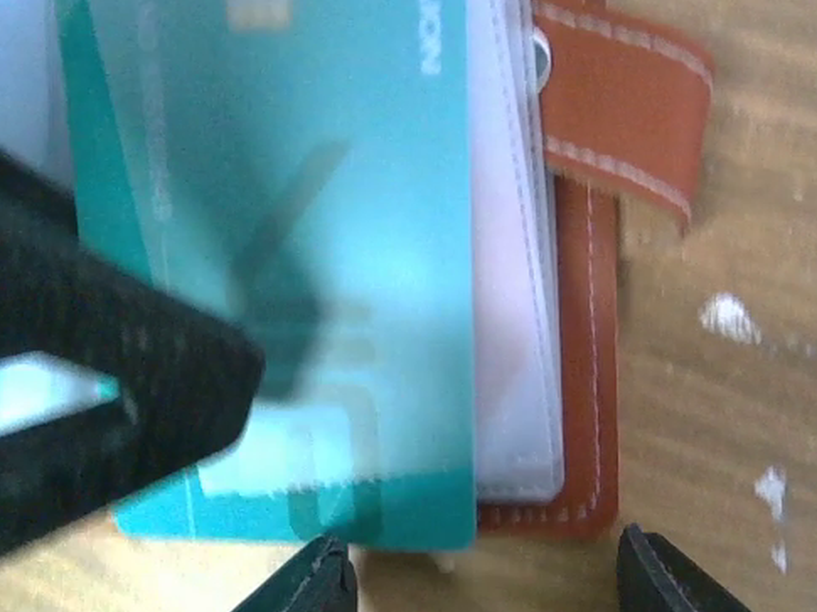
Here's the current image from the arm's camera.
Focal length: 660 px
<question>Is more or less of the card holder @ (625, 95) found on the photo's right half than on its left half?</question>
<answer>more</answer>
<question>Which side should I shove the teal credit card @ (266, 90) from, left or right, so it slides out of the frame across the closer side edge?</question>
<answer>right</answer>
